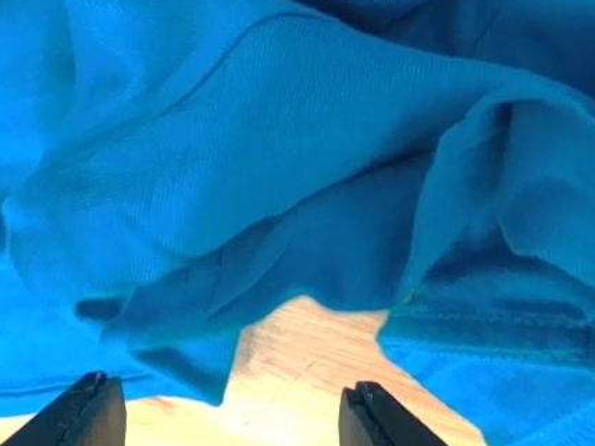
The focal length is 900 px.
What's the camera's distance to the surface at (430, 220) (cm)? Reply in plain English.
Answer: In this image, the depth of the surface at (430, 220) is roughly 15 cm.
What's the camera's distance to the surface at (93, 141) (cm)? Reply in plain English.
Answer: In this image, the depth of the surface at (93, 141) is roughly 16 cm.
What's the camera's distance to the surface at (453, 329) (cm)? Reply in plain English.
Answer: In this image, the depth of the surface at (453, 329) is roughly 17 cm.
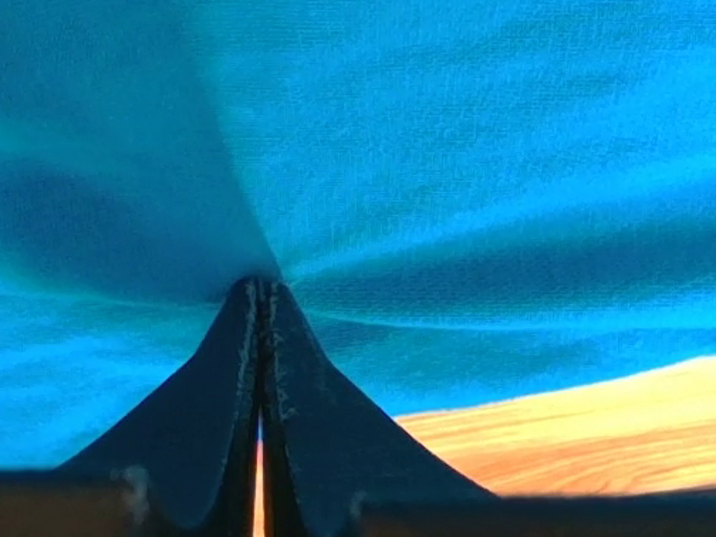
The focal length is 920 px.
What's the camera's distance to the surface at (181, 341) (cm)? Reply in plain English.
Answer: In this image, the depth of the surface at (181, 341) is roughly 16 cm.
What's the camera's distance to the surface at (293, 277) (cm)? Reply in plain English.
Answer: In this image, the depth of the surface at (293, 277) is roughly 15 cm.
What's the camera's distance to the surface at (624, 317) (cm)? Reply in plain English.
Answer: In this image, the depth of the surface at (624, 317) is roughly 17 cm.
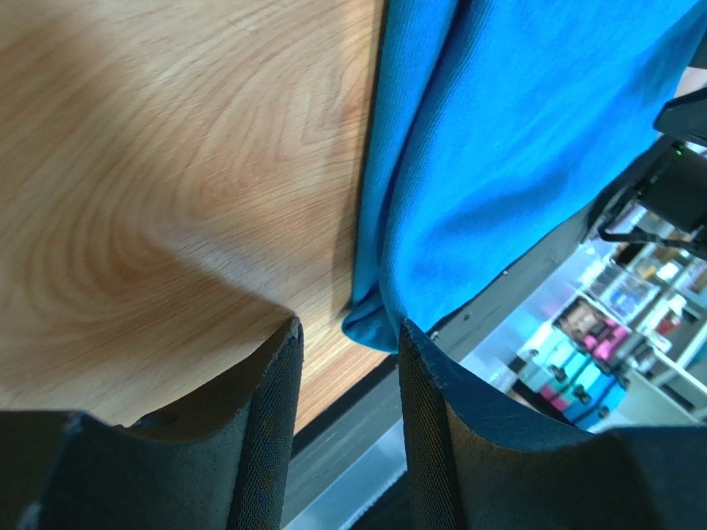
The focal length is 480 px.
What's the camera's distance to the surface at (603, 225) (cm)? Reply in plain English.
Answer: In this image, the depth of the surface at (603, 225) is roughly 42 cm.
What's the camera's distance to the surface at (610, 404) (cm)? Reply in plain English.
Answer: In this image, the depth of the surface at (610, 404) is roughly 372 cm.
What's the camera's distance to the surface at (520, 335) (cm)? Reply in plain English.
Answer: In this image, the depth of the surface at (520, 335) is roughly 61 cm.
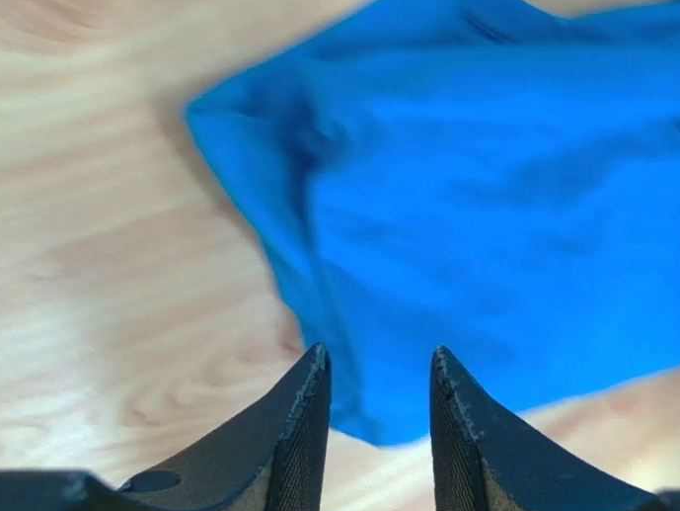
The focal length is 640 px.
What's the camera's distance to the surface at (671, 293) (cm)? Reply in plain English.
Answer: In this image, the depth of the surface at (671, 293) is roughly 34 cm.
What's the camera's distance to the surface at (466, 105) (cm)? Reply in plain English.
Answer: In this image, the depth of the surface at (466, 105) is roughly 27 cm.
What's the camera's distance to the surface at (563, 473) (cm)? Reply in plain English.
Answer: In this image, the depth of the surface at (563, 473) is roughly 8 cm.
